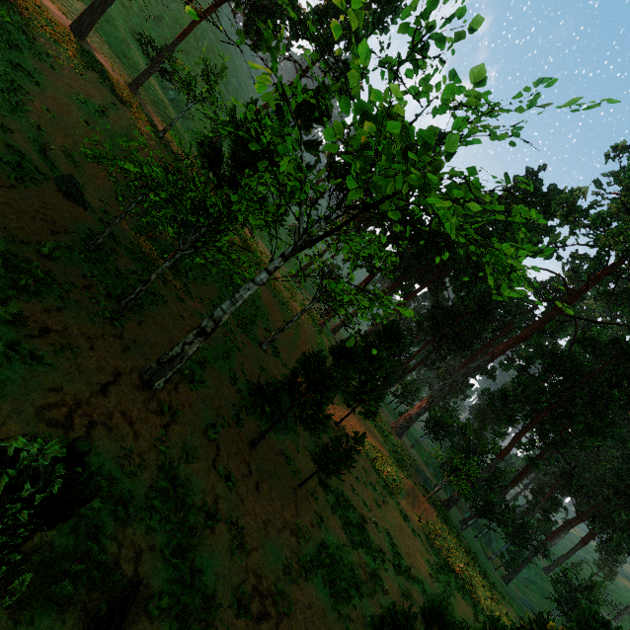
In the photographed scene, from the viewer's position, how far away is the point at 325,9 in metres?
28.2

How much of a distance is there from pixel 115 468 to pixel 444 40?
36.9 feet

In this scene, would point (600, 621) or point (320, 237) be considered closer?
point (320, 237)

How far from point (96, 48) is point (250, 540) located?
1483 inches

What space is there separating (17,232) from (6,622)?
35.2 ft

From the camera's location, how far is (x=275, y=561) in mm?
9650

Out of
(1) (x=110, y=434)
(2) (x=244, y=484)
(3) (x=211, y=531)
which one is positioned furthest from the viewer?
(2) (x=244, y=484)

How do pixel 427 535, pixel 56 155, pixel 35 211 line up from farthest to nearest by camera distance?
pixel 427 535 > pixel 56 155 > pixel 35 211

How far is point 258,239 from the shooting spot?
44436mm

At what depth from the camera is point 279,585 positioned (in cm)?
902

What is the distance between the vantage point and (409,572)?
16269mm

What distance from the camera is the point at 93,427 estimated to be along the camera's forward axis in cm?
744

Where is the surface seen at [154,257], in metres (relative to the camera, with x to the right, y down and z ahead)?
(-9.77, -3.52, 19.23)

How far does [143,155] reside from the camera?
21639 millimetres

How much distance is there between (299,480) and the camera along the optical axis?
1423 centimetres

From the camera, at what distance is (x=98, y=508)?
6.36m

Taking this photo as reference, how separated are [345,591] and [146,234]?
70.4 ft

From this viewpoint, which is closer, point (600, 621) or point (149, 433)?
point (149, 433)

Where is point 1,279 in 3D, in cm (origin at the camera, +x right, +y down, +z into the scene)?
(-825, -93, 832)

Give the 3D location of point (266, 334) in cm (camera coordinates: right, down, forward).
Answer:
(-415, 163, 2686)

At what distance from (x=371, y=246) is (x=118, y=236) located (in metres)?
13.4

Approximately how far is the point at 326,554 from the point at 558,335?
53526 mm
